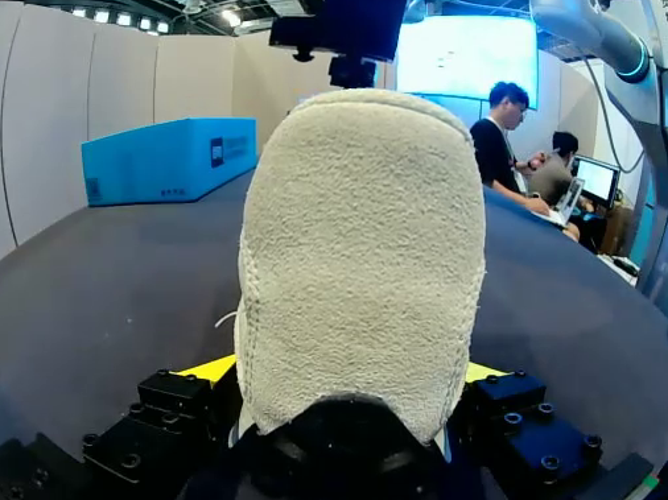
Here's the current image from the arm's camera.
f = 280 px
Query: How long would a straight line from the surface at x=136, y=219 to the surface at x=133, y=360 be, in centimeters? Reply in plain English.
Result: Straight-line distance, the surface at x=136, y=219 to the surface at x=133, y=360: 30.6 centimeters.
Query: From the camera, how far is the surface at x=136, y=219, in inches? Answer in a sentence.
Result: Measured from the camera, the surface at x=136, y=219 is 13.6 inches away.
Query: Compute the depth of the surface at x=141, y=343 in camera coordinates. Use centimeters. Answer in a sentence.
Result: The surface at x=141, y=343 lies at roughly 13.9 centimeters from the camera.
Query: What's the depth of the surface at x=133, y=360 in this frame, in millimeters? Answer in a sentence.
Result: The camera is separated from the surface at x=133, y=360 by 125 millimeters.
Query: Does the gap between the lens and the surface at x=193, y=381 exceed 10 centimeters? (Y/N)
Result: N
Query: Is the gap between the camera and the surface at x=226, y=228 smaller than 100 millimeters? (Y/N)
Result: N
